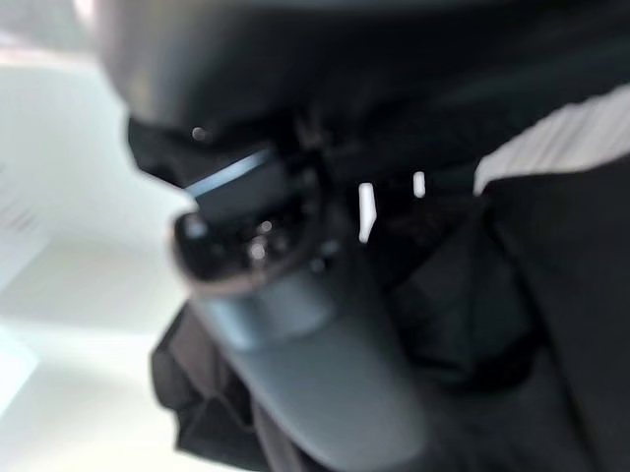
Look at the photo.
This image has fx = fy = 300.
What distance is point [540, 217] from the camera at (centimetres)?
around 8.1 cm
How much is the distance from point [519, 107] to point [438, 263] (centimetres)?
around 4.2 cm
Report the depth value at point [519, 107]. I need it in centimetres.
around 6.1 cm
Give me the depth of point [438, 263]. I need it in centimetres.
around 8.5 cm
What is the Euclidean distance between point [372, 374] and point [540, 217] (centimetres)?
around 6.2 cm
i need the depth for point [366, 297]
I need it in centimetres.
around 6.6 cm
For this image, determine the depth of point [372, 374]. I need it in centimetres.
around 6.8 cm
